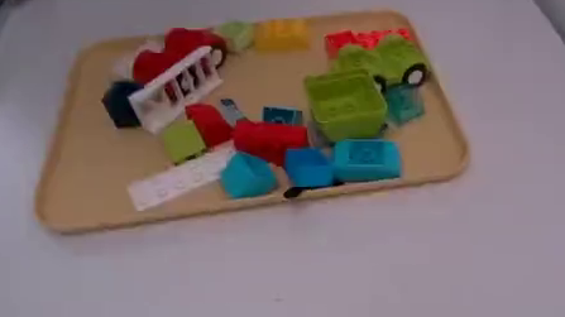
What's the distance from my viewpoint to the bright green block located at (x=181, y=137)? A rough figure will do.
17 in.

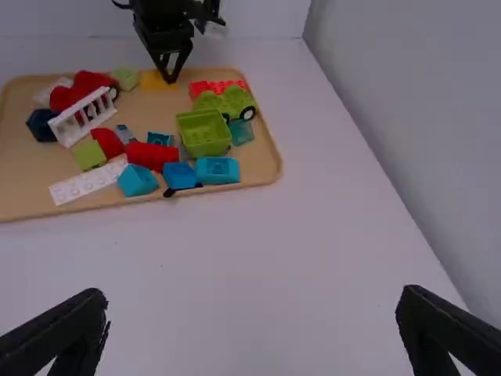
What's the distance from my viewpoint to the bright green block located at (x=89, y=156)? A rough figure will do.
15 in.

